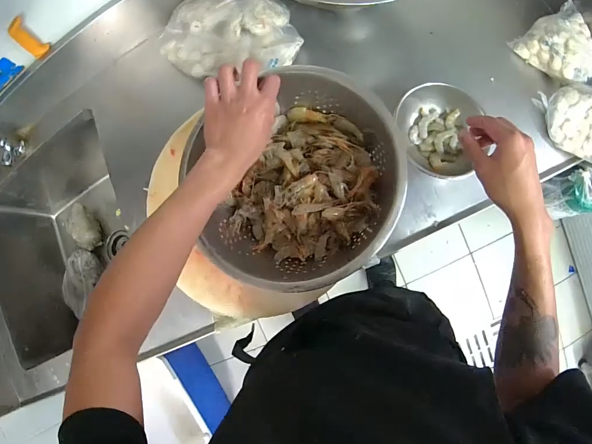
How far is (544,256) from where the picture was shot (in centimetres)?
32.2

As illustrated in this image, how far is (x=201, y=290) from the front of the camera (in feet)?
1.796

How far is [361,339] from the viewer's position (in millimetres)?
352

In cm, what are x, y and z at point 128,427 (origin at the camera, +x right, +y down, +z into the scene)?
(-13.8, 16.4, 23.9)

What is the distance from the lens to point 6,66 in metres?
0.572

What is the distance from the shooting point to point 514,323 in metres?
0.349

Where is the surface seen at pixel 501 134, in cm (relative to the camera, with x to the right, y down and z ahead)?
(21.8, -9.9, 33.6)

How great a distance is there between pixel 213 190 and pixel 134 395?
232 mm

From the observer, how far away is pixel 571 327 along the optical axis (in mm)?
1271

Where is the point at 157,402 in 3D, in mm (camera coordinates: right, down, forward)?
(-735, 936, 1646)

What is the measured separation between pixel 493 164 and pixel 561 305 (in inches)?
56.41

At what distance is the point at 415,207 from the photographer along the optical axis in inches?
25.24

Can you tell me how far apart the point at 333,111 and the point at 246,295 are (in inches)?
11.85

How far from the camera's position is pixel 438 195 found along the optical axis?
642 mm

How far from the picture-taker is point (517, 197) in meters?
0.327
